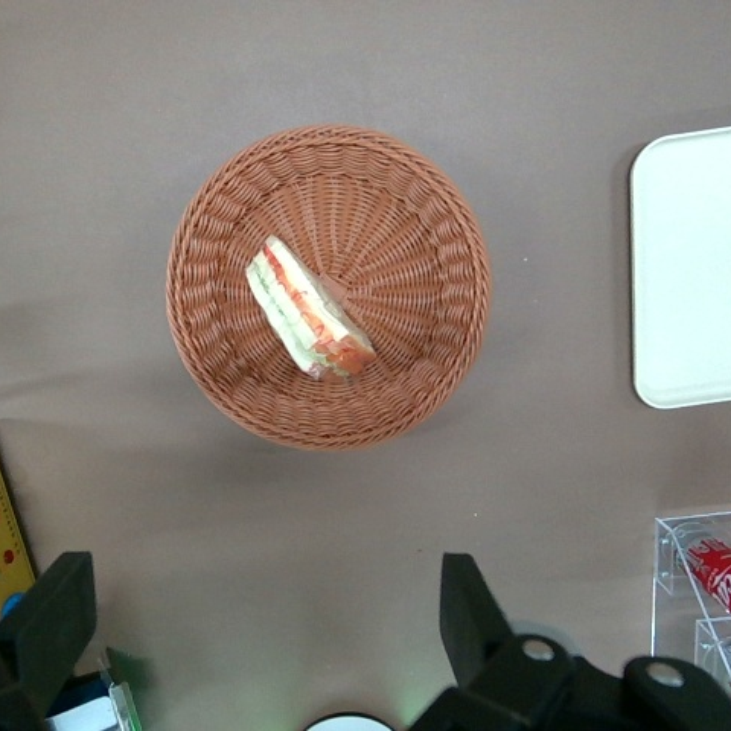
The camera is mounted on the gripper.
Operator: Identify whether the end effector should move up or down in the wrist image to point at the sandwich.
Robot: Shift up, then it points at the sandwich.
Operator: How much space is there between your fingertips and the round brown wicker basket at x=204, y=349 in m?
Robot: Close to 0.415 m.
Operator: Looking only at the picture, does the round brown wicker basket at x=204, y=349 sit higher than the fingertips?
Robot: Yes.
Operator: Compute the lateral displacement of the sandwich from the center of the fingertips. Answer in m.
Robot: My estimate is 0.008 m to the right.
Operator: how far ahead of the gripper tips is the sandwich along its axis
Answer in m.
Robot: Approximately 0.334 m.
